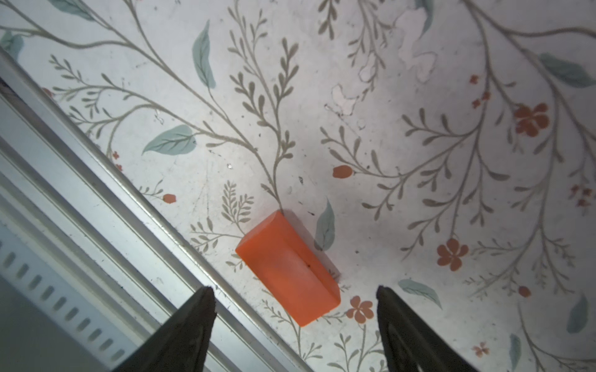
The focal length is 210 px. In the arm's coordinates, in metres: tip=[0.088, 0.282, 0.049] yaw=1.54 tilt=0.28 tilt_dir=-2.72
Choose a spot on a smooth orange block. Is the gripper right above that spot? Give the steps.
Smooth orange block: at (287, 270)
Going straight down, the gripper lands at: (298, 272)
Gap right in the image ≈ -0.006 m
Gap up in the image ≈ 0.001 m
Image right, in the arm's axes = (cos(yaw), sin(yaw)) = (cos(1.54), sin(1.54)) = (0.031, 1.000)
Image up, in the arm's axes = (-sin(yaw), cos(yaw)) = (-1.000, 0.031)
Move = gap right × image right + gap up × image up = -0.006 × (0.031, 1.000) + 0.001 × (-1.000, 0.031) = (-0.001, -0.006) m
New position = tip + move = (0.088, 0.282) + (-0.001, -0.006) = (0.087, 0.276) m
Length of the move = √((-0.001)² + (-0.006)²) = 0.006 m
Lined up (within 0.02 m)? 0.006 < 0.02, so yes
